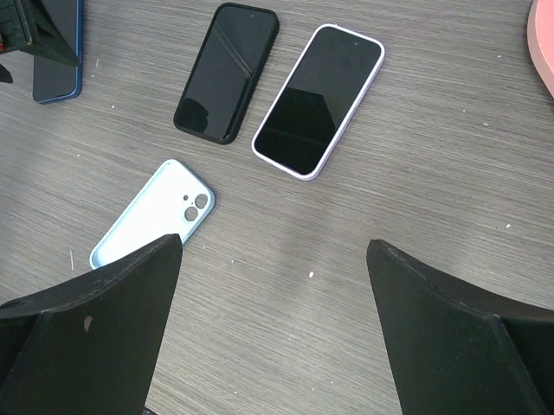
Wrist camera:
Measured from the camera, the closer of point column 462, row 182 and point column 194, row 174 is point column 462, row 182.
Point column 323, row 66 appears at a camera distance of 33.0 centimetres.
From the lens, point column 316, row 105 is about 32.7 centimetres away.
In this image, the depth of point column 299, row 126 is roughly 32.8 centimetres.
The camera's distance to point column 317, row 105 comes out to 32.7 centimetres.
The distance from the camera to point column 265, row 337 is 32.1 centimetres.
